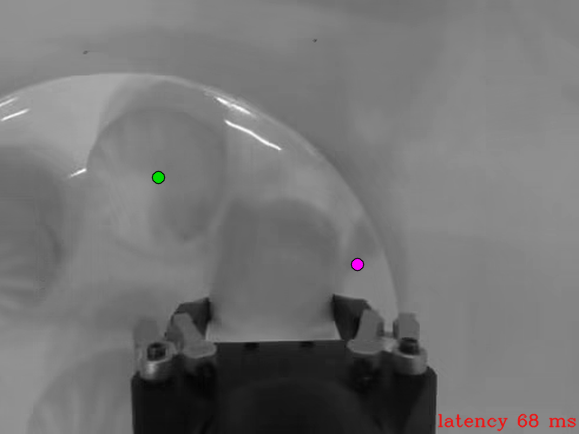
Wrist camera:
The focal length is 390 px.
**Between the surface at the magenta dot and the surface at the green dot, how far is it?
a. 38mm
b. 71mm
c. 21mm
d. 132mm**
d

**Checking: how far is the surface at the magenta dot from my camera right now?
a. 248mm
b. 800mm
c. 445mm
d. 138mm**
a

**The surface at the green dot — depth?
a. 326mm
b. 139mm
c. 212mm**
c

